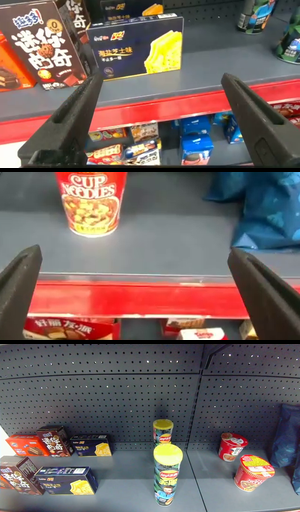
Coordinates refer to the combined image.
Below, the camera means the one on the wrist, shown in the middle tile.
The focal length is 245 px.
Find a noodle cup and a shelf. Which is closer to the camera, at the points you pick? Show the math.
Noodle cup: at (90, 182), depth: about 24.7 cm
Shelf: at (181, 232), depth: about 31.8 cm
Comparison: 24.7 < 31.8
Closer: noodle cup
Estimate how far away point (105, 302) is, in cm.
26.0
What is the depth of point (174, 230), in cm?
32.1
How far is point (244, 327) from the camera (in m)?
0.659
